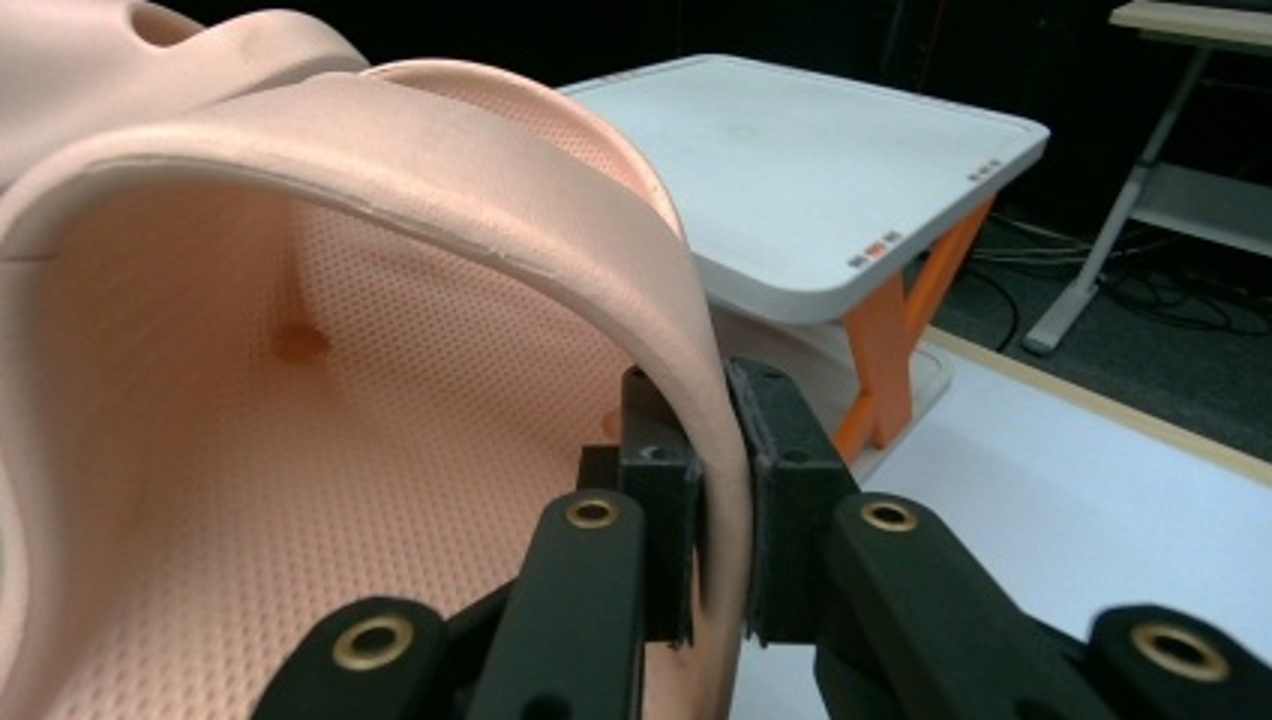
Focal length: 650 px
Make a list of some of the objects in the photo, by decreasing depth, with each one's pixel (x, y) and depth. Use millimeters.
- white desk: [1078, 505], 367 mm
- white desk: [829, 220], 255 mm

